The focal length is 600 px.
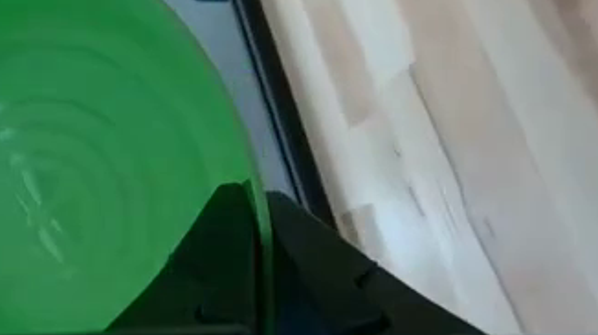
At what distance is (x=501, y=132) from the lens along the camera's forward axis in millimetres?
339

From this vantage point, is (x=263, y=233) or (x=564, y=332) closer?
(x=263, y=233)

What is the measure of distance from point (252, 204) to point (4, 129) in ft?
0.24

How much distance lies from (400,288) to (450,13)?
304 mm

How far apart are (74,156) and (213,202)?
0.05 metres

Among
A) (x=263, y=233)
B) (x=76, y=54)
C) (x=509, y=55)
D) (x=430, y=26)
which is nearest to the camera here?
(x=263, y=233)

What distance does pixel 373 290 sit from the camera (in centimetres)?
7.2

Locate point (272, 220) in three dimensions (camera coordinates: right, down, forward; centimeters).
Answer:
(-0.4, 0.8, 9.2)

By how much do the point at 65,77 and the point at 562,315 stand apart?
0.958ft

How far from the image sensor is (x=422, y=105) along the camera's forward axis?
0.38 metres

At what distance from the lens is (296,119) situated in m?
0.49

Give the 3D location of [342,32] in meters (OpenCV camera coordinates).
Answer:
(0.030, -0.098, 0.429)

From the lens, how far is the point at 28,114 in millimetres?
131

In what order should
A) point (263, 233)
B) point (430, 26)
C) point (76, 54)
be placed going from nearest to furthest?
point (263, 233) → point (76, 54) → point (430, 26)

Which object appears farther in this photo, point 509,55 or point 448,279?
point 448,279

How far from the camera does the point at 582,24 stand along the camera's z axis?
11.44 inches

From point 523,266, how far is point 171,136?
0.27 meters

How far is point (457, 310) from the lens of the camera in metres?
0.39

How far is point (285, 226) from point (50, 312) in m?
0.08

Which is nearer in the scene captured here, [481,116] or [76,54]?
[76,54]

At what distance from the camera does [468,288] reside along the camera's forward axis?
380mm

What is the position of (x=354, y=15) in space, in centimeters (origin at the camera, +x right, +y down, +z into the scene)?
(3.8, -10.6, 41.5)

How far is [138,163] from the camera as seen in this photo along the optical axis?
133 mm
